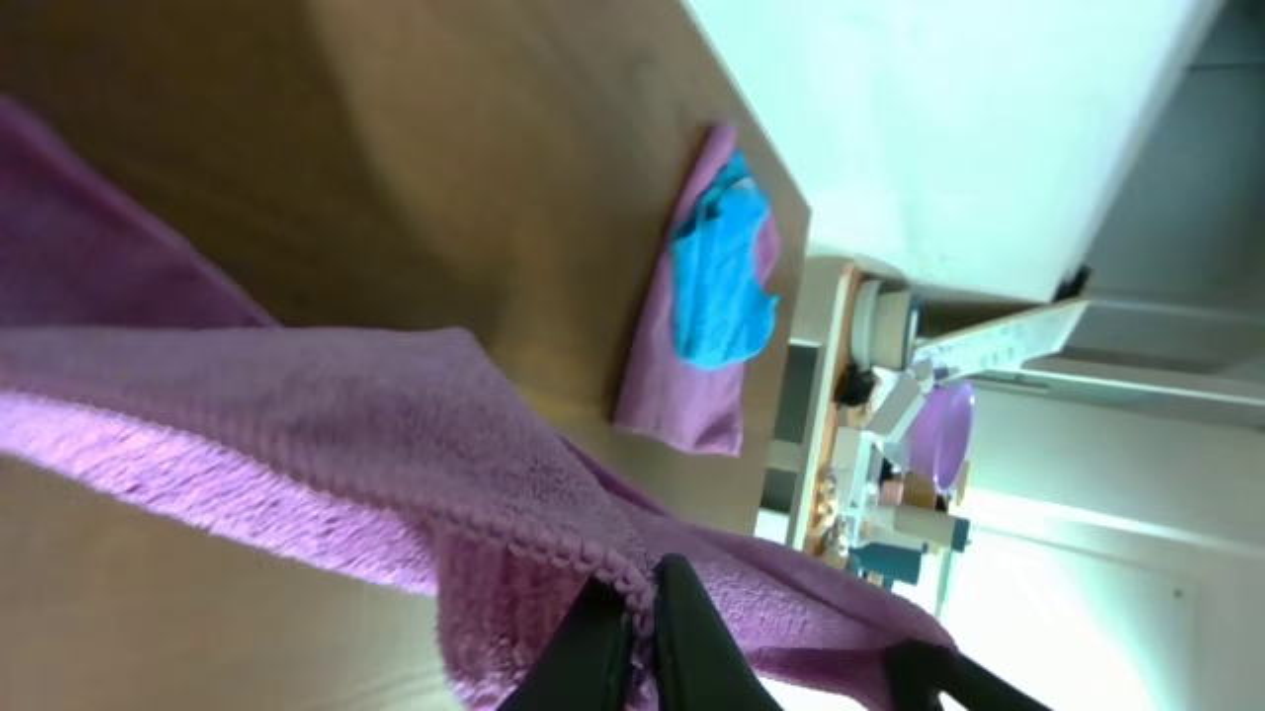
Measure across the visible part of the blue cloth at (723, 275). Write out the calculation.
True span ~ 19.7 cm
Edge pixels: (721, 169), (726, 364)
Apparent span = sqrt((726 - 721)**2 + (364 - 169)**2) = 195 px
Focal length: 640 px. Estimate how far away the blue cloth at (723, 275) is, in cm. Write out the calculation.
Depth = focal length * true span / apparent span = 640 * 19.7 / 195 = 64.7 cm
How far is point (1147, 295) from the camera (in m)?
1.327
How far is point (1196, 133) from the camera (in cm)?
82.4
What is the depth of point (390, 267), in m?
0.304
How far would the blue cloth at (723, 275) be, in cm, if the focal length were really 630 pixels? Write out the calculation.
Depth = focal length * true span / apparent span = 630 * 19.7 / 195 = 63.6 cm
